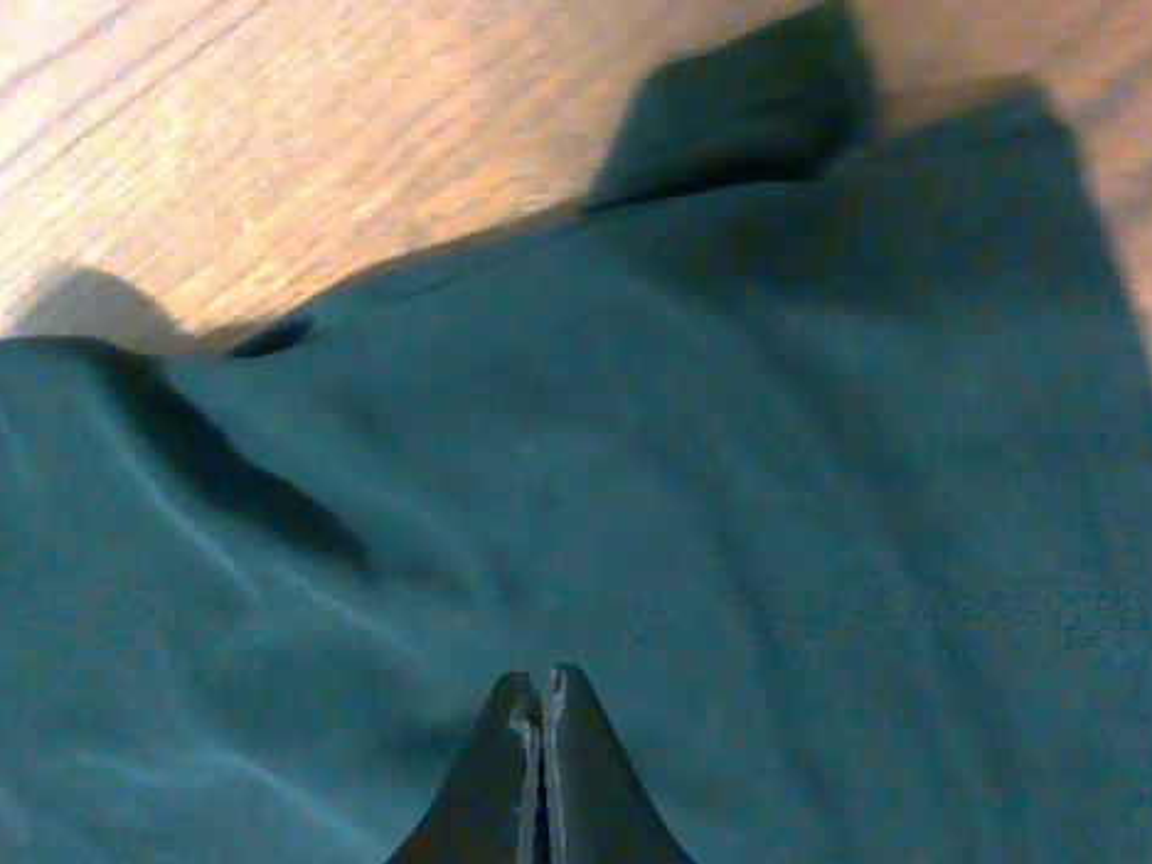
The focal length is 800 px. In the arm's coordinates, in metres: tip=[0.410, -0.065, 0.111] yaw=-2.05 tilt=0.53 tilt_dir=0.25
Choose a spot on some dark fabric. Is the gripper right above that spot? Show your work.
Dark fabric: at (722, 444)
Going straight down, the gripper lands at: (711, 557)
Error right in the picture ≈ 0.002 m
Error up in the picture ≈ 0.029 m
Picture right, in the arm's axes = (cos(yaw), sin(yaw)) = (cos(-2.05), sin(-2.05)) = (-0.461, -0.887)
Picture up, in the arm's axes = (-sin(yaw), cos(yaw)) = (0.887, -0.461)
Move = error right · picture right + error up · picture up = 0.002 · (-0.461, -0.887) + 0.029 · (0.887, -0.461) = (0.025, -0.015) m
Target = tip + move = (0.410, -0.065) + (0.025, -0.015) = (0.435, -0.080) m
Length of the move = √(0.025² + (-0.015)²) = 0.029 m
Lined up (within 0.02 m)? 0.029 ≥ 0.02, so no
